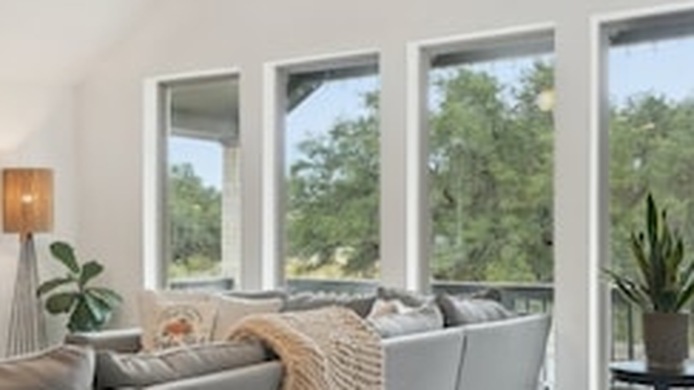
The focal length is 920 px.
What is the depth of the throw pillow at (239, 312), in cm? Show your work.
Opposite edges: (214, 306), (282, 306)
Physical span ≈ 33.6 cm
Span in pixels = 282 − 214 = 68 px
Distance = focal length × physical span / span in pixels = 920 × 33.6 / 68 = 454.6 cm
